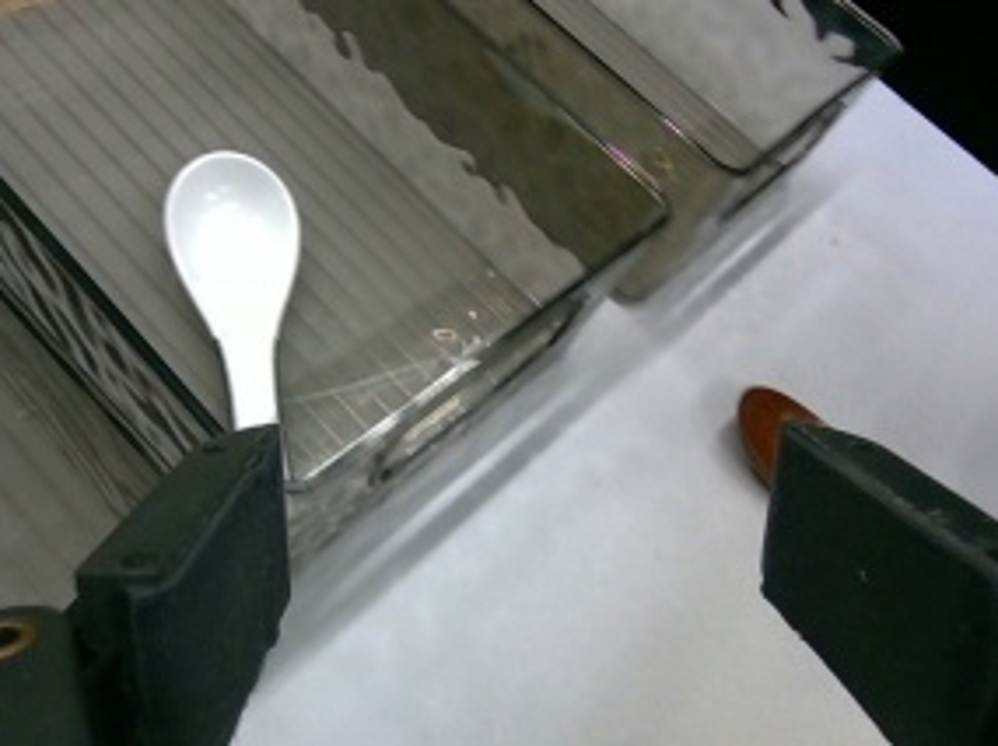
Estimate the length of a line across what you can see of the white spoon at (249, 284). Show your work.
Physical size ≈ 3.4 cm
Opposite edges: (195, 303), (294, 270)
Apparent size = √((294 - 195)² + (303 - 270)²) = 104 px
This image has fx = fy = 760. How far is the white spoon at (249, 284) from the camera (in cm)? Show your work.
Distance = focal length · physical size / apparent size = 760 · 3.4 / 104 = 24.8 cm
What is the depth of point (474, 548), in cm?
24.2
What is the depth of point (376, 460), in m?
0.185
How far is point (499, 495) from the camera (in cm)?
25.3
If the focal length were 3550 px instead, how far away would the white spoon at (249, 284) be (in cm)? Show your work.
Distance = focal length · physical size / apparent size = 3550 · 3.4 / 104 = 116.1 cm
